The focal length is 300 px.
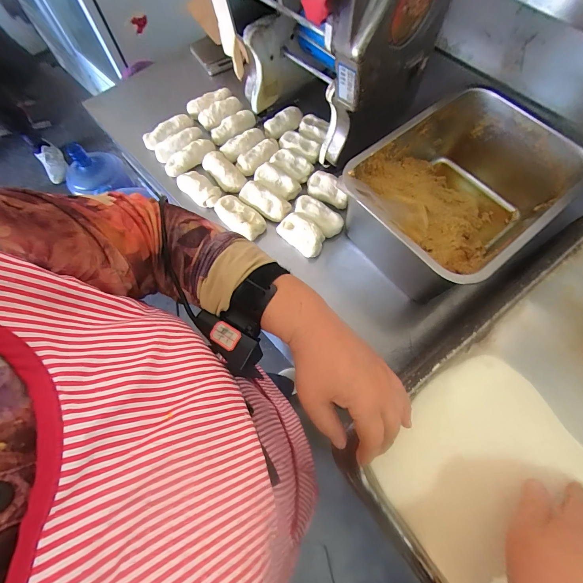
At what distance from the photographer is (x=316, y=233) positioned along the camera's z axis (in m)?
0.565

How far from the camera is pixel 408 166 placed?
556mm

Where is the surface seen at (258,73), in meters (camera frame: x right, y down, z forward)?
(-0.068, -0.452, 0.629)

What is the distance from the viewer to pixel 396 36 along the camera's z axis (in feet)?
1.481

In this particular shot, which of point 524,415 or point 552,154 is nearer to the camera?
point 524,415

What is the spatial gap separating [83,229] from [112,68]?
1388mm

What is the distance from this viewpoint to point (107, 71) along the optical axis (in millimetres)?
1259

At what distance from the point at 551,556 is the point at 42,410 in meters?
0.340

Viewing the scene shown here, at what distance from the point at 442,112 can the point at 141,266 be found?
56.6 cm

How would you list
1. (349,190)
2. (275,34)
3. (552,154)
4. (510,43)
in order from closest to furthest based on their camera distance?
(349,190), (552,154), (275,34), (510,43)

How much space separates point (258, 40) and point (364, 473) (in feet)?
2.380

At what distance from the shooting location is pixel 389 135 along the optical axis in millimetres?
502

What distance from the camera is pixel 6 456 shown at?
13.8cm

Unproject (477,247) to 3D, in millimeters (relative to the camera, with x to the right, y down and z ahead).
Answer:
(332, -79, 538)

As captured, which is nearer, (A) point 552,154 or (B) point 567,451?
(B) point 567,451

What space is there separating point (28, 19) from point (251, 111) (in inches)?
74.92

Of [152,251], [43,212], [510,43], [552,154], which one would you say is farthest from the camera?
[510,43]

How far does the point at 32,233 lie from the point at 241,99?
2.189ft

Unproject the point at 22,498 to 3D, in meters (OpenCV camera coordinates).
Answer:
(-0.118, 0.091, 0.133)

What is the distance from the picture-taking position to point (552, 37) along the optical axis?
67.3 centimetres

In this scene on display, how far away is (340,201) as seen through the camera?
23.98 inches

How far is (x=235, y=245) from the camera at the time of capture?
29.4 cm

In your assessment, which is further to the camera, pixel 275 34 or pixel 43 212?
pixel 275 34
